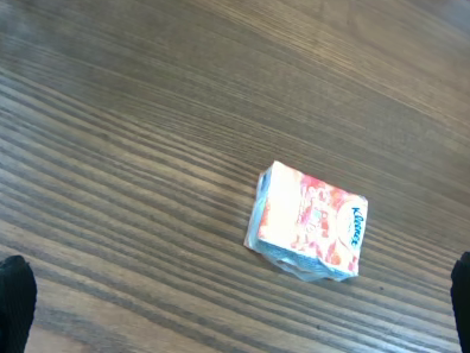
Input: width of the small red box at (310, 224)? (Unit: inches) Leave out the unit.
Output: 2.9
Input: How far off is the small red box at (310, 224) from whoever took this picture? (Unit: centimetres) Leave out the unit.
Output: 23.8
